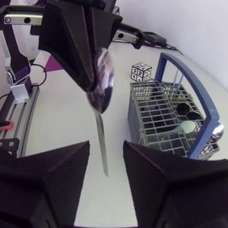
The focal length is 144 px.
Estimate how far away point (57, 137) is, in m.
0.374
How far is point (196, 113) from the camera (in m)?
0.268
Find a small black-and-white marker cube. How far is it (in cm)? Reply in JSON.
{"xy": [141, 69], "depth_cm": 53.9}
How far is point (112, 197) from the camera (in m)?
0.256
